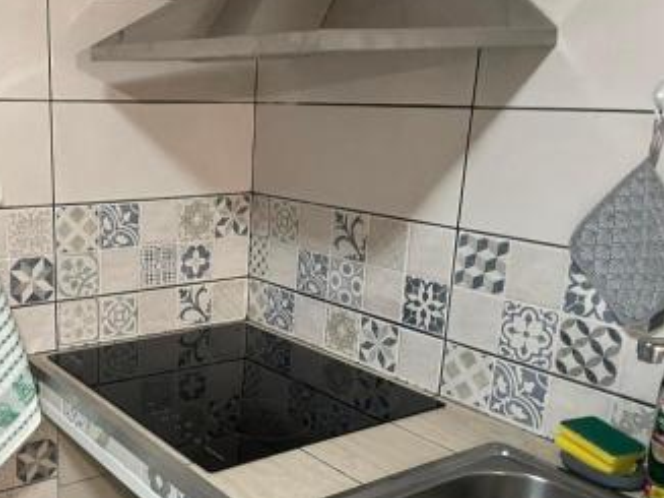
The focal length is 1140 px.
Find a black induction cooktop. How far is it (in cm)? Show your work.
Pixel: (238, 393)
Edge pixels: (51, 356), (441, 405)
Size in pixels = sqrt((441 - 51)^2 + (405 - 356)^2) = 393 px
True size ≈ 63.9 cm
Depth = focal length * true size / size in pixels = 1140 * 63.9 / 393 = 185.4 cm
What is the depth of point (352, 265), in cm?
192.5
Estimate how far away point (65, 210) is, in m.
1.93
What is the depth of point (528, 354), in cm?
166.6
